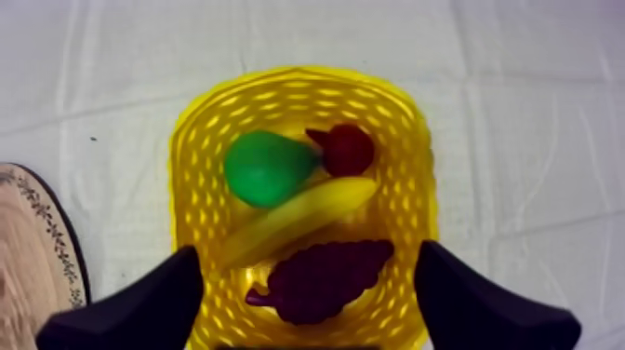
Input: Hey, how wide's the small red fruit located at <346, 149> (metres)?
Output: approx. 0.044m
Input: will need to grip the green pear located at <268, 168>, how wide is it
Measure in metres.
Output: approx. 0.068m
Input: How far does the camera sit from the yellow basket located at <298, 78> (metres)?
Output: approx. 0.250m
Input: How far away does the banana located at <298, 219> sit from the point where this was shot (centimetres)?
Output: approx. 29.8cm
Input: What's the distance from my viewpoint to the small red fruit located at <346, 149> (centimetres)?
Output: approx. 30.1cm
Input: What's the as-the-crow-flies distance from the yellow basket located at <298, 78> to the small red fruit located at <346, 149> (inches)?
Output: approx. 3.1in
